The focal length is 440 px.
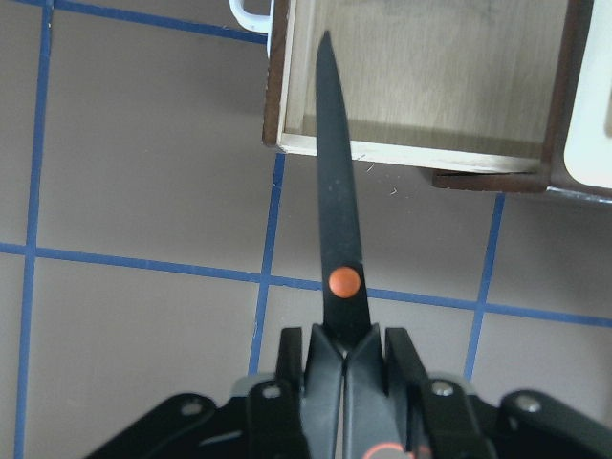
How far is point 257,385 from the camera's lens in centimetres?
11.9

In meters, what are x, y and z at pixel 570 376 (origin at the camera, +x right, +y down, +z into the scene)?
(0.293, 0.167, 0.496)

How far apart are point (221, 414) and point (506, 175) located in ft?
0.843

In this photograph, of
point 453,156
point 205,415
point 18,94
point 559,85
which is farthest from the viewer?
point 18,94

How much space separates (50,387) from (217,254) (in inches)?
8.80

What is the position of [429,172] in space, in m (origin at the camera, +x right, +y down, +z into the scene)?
(0.125, -0.058, 0.464)

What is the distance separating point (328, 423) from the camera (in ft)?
0.481

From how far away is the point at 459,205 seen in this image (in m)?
0.470

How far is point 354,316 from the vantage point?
0.149 metres

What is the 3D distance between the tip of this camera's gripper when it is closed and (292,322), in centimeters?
31.4

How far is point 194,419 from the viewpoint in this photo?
0.339ft

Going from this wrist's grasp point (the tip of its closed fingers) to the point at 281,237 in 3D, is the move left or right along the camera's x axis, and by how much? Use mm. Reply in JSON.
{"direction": "left", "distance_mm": 42}

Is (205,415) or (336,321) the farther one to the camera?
(336,321)

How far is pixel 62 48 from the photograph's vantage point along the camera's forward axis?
16.93 inches

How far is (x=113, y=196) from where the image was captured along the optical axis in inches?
17.53

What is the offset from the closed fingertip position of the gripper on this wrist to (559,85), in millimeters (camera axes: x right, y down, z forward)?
(136, -143, 100)

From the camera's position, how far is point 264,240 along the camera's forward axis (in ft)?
1.509

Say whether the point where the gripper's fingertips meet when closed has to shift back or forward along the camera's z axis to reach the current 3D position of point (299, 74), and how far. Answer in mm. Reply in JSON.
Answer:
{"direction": "forward", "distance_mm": 148}

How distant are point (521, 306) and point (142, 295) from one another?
1.334ft

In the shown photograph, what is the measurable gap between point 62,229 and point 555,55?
466 mm

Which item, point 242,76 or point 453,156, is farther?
point 242,76

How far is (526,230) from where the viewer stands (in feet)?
1.565

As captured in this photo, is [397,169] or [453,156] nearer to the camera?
[453,156]

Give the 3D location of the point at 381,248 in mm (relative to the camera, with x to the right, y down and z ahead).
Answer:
(75, 21, 469)

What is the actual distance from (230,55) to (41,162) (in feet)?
0.707

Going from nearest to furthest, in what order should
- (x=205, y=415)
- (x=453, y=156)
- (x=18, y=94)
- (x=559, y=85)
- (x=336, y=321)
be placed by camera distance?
(x=205, y=415), (x=336, y=321), (x=559, y=85), (x=453, y=156), (x=18, y=94)

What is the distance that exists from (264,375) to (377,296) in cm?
35.2
